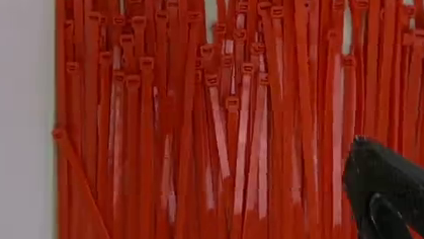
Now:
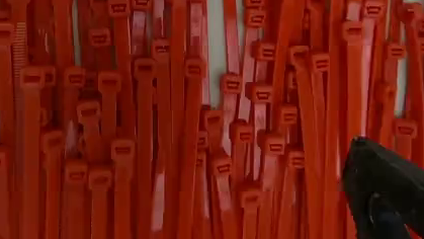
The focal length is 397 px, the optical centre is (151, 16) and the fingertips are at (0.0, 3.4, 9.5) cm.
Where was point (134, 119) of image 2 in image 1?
[155, 47]
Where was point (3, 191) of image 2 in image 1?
[77, 87]
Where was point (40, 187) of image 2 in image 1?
[98, 86]
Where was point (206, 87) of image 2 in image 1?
[203, 30]
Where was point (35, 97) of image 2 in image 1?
[95, 30]
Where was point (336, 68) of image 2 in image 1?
[289, 16]
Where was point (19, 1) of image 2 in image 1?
out of view
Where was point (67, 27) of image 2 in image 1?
out of view
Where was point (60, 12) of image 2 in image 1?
out of view
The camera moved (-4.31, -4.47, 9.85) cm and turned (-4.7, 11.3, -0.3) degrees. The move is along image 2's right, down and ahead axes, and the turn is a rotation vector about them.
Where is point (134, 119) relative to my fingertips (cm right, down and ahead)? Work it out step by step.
In image 1: (155, 47)
Lens distortion: small
Without the rotation = (155, 47) rotated by (4.7, -11.3, 0.3) degrees = (76, 14)
Disparity in y = 14 − 119 = -105 px
Pixels from centre = 14 − 16 = -2 px
Depth = (focal length × move down − pixels from centre × move ahead) / disparity = (397 × (-4.47) − (-2) × 9.85) / (-105) = (-1774.59 − (-19.7)) / (-105) = -1754.89 / (-105) = 16.7 cm
Right of the camera = (x − centre x) × depth / focal length = (134 − 151) × 16.7 / 397 = -0.7 cm
Down from the camera = (y − centre y) × depth / focal length = (119 − 16) × 16.7 / 397 = 4.3 cm
Offset = (right, down, depth) − fingertips = (-0.7, 4.3, 16.7) − (0.0, 3.4, 9.5) = (-0.7, 0.9, 7.2) cm
Between the fingers? no
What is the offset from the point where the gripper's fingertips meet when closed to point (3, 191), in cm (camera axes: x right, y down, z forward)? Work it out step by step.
In image 1: (77, 87)
Lens distortion: small
Without the rotation = (77, 87) rotated by (4.7, -11.3, 0.3) degrees = (-7, 56)
Disparity in y = 56 − 191 = -135 px
Pixels from centre = 56 − 16 = 40 px
Depth = (focal length × move down − pixels from centre × move ahead) / disparity = (397 × (-4.47) − 40 × 9.85) / (-135) = (-1774.59 − 394) / (-135) = -2168.59 / (-135) = 16.1 cm
Right of the camera = (x − centre x) × depth / focal length = (3 − 151) × 16.1 / 397 = -6.0 cm
Down from the camera = (y − centre y) × depth / focal length = (191 − 16) × 16.1 / 397 = 7.1 cm
Offset = (right, down, depth) − fingertips = (-6.0, 7.1, 16.1) − (0.0, 3.4, 9.5) = (-6.0, 3.7, 6.6) cm
Between the fingers? no
